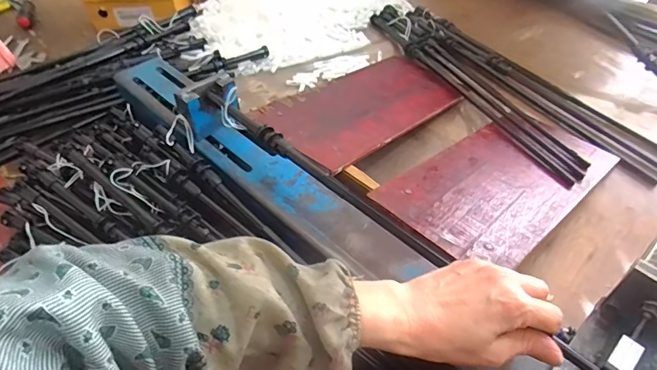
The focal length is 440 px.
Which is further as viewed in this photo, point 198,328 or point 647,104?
point 647,104

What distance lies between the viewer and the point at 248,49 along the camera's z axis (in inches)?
33.60

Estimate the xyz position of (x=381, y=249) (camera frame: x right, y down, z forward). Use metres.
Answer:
(0.054, 0.065, 0.449)

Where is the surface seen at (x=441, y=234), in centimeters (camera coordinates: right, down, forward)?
(12.0, 5.3, 47.1)

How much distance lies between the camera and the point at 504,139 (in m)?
0.644

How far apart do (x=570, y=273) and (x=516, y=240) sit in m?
0.113

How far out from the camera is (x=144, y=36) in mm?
862

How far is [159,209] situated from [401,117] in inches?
14.15

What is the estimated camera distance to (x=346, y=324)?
0.281 metres

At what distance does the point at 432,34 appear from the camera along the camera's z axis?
875 millimetres

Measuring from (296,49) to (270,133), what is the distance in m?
0.412

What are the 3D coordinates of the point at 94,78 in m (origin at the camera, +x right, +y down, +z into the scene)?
(-0.391, -0.177, 0.741)

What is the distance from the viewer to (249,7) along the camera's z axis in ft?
3.115

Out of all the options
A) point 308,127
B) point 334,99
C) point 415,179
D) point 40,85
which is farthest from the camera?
point 40,85

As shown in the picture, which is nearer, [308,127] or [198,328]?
[198,328]

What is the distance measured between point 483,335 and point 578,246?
32.8cm

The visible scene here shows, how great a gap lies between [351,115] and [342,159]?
11.2 centimetres

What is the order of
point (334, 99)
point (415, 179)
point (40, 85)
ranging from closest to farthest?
point (415, 179) < point (334, 99) < point (40, 85)

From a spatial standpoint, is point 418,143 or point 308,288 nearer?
point 308,288

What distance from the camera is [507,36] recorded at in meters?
0.901

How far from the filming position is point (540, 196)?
54.2 cm

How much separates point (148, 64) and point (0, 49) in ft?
1.273

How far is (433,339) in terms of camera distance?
11.65 inches
